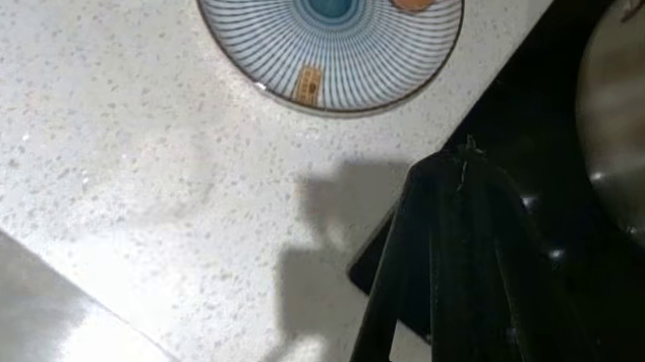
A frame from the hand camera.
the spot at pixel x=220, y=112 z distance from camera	41.6 cm
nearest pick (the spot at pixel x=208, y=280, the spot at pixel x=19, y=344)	The spot at pixel x=208, y=280
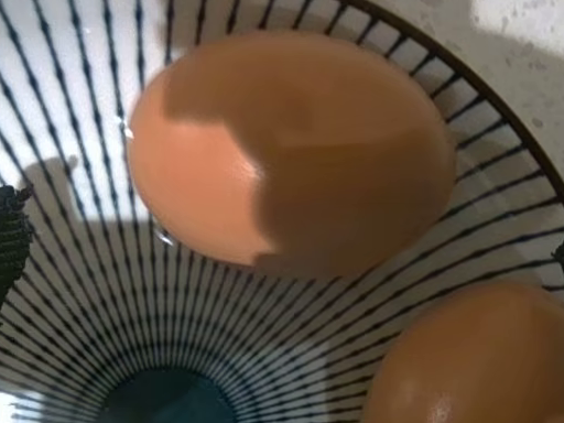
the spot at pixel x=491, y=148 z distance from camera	15.2 cm
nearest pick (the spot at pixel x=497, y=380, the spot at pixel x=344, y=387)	The spot at pixel x=497, y=380
